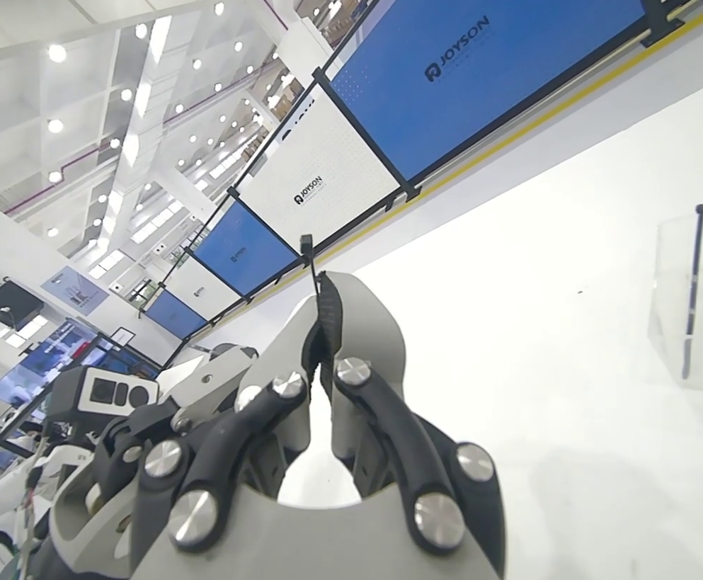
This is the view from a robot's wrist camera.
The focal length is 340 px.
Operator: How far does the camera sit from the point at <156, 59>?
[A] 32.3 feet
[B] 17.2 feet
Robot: [B] 17.2 feet
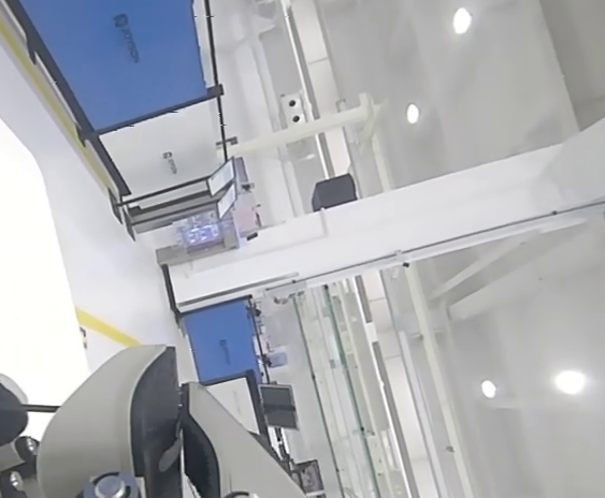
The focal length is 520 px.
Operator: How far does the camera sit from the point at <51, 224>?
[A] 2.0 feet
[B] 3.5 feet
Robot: [A] 2.0 feet
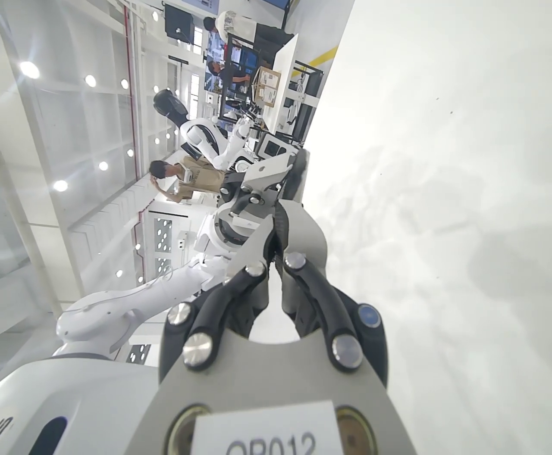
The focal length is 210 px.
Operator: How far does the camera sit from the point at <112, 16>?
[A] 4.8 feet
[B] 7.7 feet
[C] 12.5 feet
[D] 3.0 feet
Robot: [C] 12.5 feet
